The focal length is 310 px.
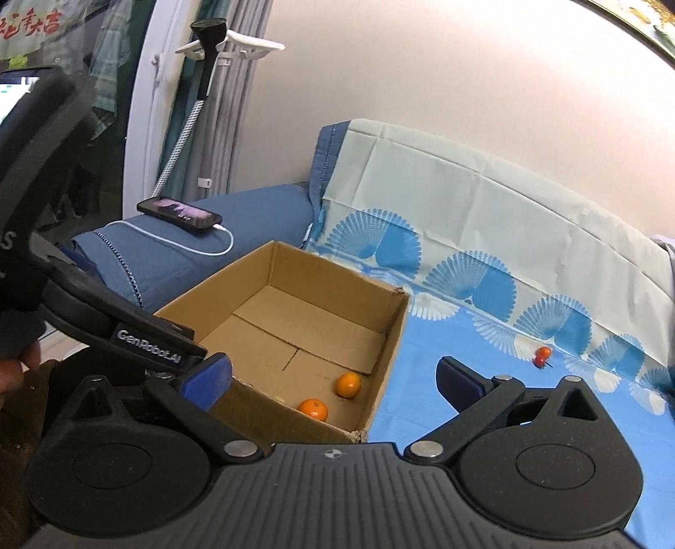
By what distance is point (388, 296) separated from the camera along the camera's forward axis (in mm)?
576

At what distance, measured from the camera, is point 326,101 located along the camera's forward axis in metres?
0.979

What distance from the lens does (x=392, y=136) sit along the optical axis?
81.7 cm

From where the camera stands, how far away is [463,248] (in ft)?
2.650

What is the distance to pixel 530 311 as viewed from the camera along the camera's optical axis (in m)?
0.777

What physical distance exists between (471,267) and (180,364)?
0.818 m

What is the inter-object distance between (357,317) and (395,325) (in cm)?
8.4

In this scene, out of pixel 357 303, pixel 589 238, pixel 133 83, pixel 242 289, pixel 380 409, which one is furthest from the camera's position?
pixel 133 83

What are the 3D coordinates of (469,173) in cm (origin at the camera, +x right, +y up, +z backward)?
(36.8, 29.9, -76.8)

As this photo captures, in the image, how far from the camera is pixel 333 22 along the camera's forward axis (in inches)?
33.39

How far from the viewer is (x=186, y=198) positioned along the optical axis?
990 mm

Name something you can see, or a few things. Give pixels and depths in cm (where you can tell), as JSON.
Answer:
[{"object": "phone", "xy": [179, 213], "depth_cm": 50.9}, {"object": "open cardboard box", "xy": [392, 333]}]

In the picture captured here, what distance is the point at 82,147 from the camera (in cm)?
104.9

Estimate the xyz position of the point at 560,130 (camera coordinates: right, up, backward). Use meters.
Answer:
(0.706, 0.478, -0.709)

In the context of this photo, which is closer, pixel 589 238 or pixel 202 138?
pixel 589 238

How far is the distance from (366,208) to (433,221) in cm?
18.8

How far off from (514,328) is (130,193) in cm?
144.5

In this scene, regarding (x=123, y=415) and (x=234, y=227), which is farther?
(x=234, y=227)
